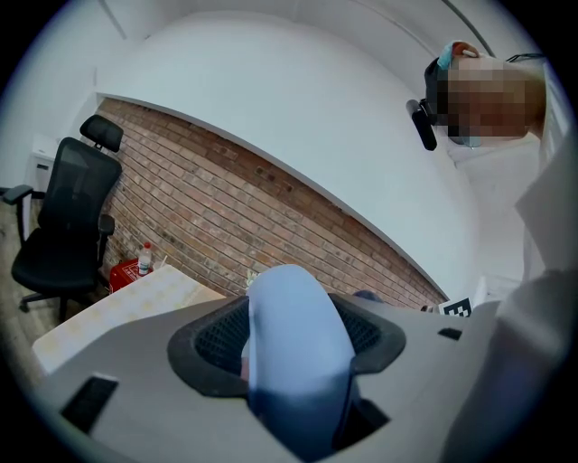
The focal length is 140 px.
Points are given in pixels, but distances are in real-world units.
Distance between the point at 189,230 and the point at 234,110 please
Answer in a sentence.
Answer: A string stretched from the point at 189,230 to the point at 234,110 would measure 773 mm.
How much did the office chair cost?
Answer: Can't tell from the photo.
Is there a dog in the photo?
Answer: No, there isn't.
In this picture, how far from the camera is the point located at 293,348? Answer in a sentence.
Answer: The depth of the point located at 293,348 is 70 mm.
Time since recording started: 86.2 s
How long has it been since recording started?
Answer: It has been 86.2 seconds since recording started.
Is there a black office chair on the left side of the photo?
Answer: Yes, there is.
